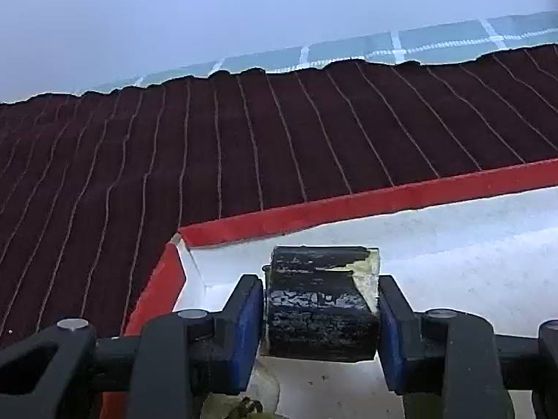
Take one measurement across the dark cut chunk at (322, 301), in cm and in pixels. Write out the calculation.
Real span: about 3.1 cm
Edge pixels: (321, 361), (324, 246)
Span in the image = sqrt((324 - 321)^2 + (361 - 246)^2) = 115 px
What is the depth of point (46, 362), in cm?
8.4
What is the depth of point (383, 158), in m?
0.326
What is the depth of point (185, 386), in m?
0.076
